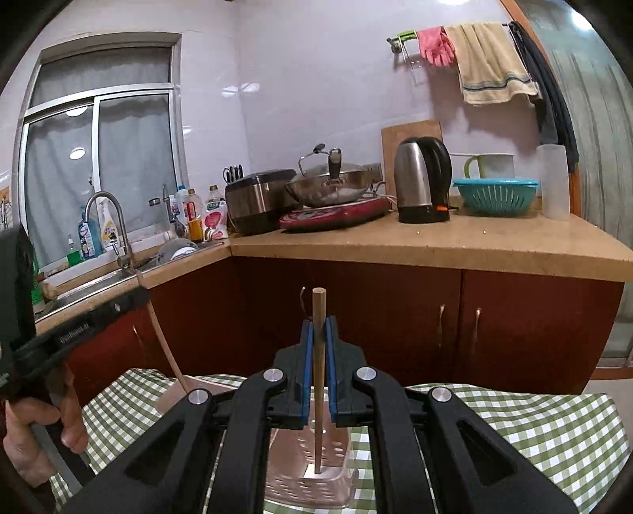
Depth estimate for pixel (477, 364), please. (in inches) ~15.6in
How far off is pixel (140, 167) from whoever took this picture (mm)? ~1087mm
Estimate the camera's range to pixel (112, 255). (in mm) ~885mm
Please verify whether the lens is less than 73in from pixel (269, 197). yes
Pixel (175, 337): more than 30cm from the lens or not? yes
